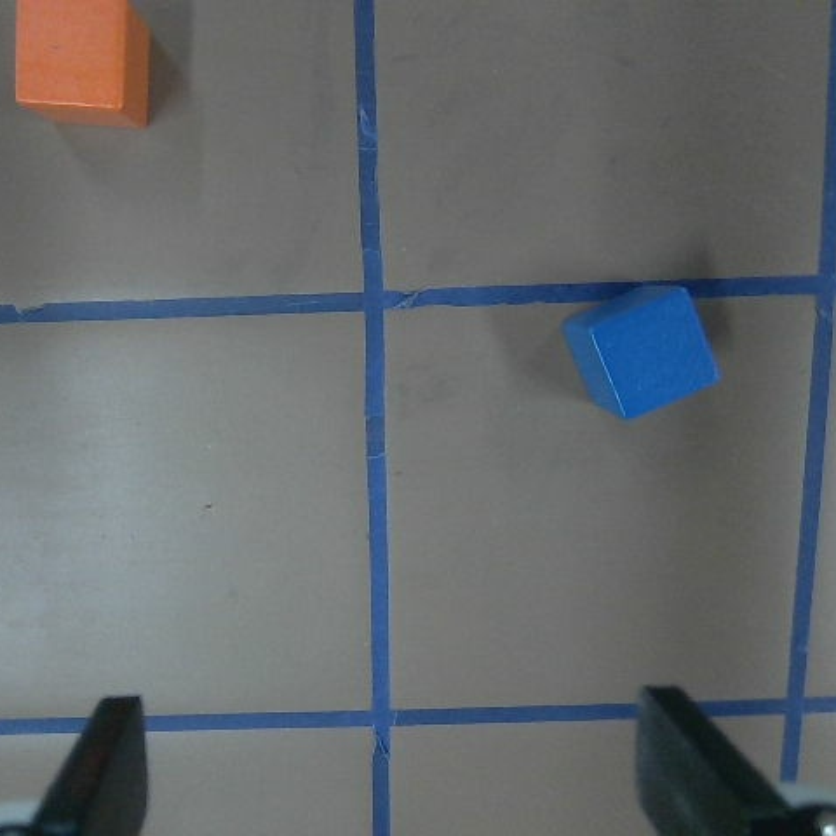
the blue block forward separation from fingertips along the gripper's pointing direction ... 9in.
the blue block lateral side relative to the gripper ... Right.
